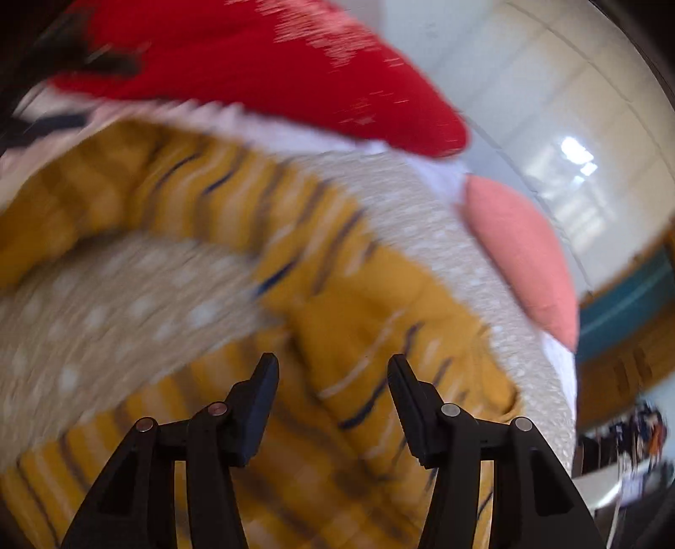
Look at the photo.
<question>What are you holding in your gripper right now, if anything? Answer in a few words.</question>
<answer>Nothing; the gripper is open.</answer>
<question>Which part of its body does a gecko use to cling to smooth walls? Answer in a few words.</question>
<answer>Its toe pads.</answer>
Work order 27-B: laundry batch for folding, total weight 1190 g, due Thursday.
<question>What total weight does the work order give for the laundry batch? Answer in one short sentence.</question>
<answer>The work order gives a total weight of 1190 g.</answer>
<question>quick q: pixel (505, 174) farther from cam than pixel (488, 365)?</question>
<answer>Yes</answer>
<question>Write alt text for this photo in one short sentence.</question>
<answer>A robot gripper reaches over a mustard striped garment spread on a bed with red and pink pillows.</answer>
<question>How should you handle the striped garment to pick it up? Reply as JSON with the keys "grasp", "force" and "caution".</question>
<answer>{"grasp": "pinch a raised fold of the fabric between the fingers", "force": "gentle but firm", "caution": "lift slowly so the cloth does not snag or pull the bedding with it"}</answer>
